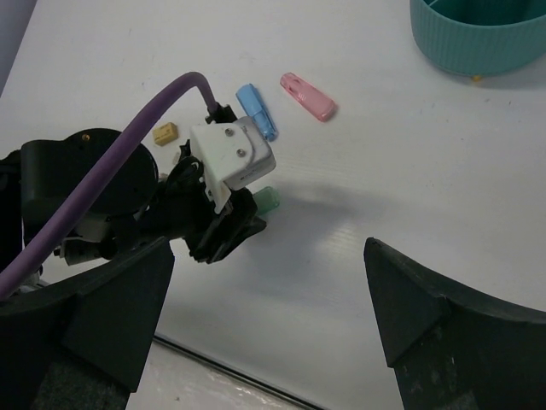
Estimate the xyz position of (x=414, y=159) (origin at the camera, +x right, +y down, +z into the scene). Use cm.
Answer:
(14.1, -4.6, 35.2)

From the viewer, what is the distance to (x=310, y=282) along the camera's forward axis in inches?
14.39

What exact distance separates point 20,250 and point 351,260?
0.927 ft

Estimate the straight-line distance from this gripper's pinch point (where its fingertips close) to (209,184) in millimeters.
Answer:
122

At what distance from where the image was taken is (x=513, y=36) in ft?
0.850

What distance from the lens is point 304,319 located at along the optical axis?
360 mm

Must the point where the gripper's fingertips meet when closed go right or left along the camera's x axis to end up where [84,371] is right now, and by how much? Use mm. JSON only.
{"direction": "left", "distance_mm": 44}

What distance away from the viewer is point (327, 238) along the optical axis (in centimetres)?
36.9

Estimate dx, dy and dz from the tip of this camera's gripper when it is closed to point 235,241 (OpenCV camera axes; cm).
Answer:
(-4.0, 2.1, 19.9)

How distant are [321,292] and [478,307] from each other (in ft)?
0.966

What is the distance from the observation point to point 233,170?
0.228 m

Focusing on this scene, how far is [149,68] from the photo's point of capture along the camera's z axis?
52.3 centimetres

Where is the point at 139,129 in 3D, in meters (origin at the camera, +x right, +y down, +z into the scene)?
(-0.065, -0.033, 0.153)

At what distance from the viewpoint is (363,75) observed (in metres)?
0.391

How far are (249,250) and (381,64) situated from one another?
0.875 ft

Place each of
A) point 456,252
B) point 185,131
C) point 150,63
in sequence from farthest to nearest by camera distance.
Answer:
point 150,63 → point 185,131 → point 456,252

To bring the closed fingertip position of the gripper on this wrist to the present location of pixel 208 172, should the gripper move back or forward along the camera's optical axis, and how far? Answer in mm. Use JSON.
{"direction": "forward", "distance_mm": 92}

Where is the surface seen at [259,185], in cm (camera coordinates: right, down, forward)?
(-2.5, -2.0, 41.2)

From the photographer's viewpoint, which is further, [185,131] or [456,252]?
[185,131]

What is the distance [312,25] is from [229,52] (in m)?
0.123

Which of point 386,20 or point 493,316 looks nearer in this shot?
point 493,316

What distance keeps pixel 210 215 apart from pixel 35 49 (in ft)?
2.098

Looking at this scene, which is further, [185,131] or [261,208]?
[185,131]

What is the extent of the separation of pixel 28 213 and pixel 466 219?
13.64 inches

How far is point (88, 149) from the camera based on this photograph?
0.613 ft

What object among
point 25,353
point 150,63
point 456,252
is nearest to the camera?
point 25,353

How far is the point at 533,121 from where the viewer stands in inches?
12.56
